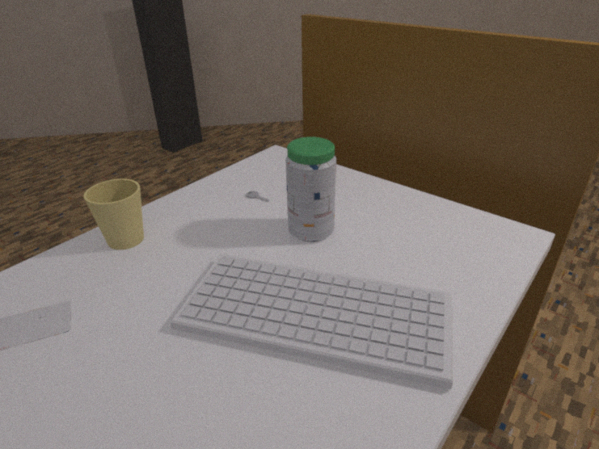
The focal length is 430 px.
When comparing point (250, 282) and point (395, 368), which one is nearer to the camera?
point (395, 368)

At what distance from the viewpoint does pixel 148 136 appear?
8.919ft

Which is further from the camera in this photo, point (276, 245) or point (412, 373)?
point (276, 245)

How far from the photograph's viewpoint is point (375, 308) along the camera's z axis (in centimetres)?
49.4

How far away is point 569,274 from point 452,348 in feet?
4.45

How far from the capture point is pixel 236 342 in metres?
0.47

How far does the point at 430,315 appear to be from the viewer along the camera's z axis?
1.570ft

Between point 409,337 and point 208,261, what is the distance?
286mm

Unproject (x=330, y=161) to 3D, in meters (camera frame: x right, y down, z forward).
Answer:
(0.041, -0.084, 0.573)

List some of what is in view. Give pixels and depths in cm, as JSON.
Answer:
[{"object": "cup", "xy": [117, 215], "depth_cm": 58.3}, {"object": "card", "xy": [27, 327], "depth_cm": 49.8}, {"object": "jar", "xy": [310, 188], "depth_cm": 57.5}]

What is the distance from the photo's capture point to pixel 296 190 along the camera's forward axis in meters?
0.58

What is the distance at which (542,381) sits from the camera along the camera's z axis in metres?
1.17

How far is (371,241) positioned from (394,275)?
0.265 feet

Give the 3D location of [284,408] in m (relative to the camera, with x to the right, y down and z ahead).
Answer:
(-0.014, 0.171, 0.406)

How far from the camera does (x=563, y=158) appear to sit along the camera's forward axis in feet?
2.24

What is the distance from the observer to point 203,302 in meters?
0.50

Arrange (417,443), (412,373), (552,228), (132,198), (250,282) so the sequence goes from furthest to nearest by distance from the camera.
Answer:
1. (552,228)
2. (132,198)
3. (250,282)
4. (412,373)
5. (417,443)

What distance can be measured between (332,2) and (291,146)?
7.644ft
